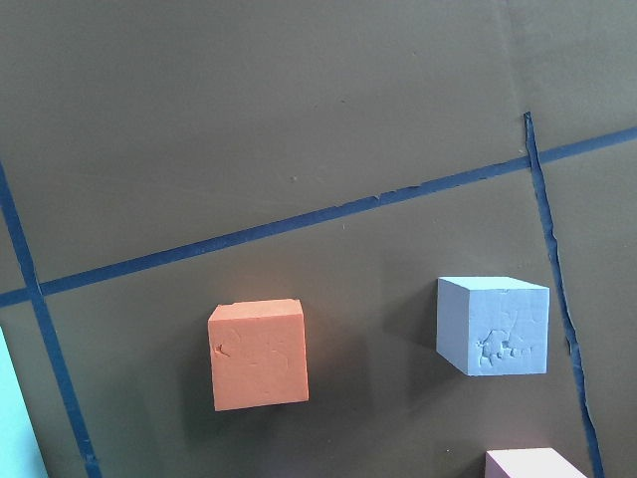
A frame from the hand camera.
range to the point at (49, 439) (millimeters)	347
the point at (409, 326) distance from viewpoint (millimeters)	374
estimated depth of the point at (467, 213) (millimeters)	374
